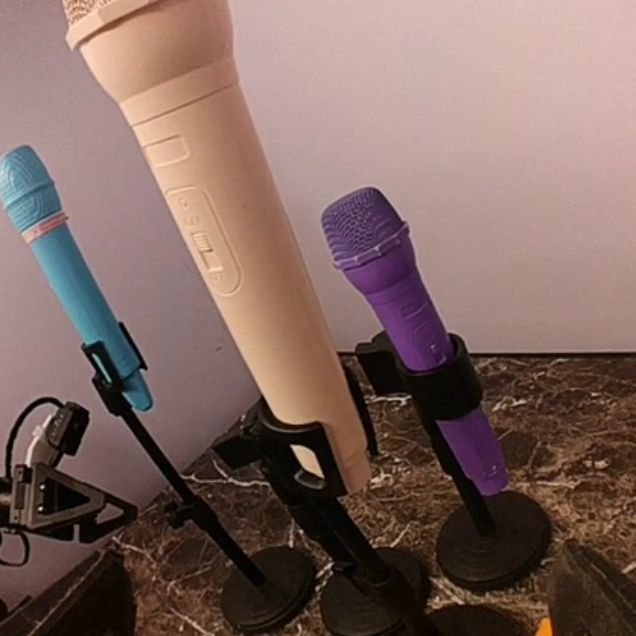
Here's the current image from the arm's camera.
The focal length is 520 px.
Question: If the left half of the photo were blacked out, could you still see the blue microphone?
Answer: no

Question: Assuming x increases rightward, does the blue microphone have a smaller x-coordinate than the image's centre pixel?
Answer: yes

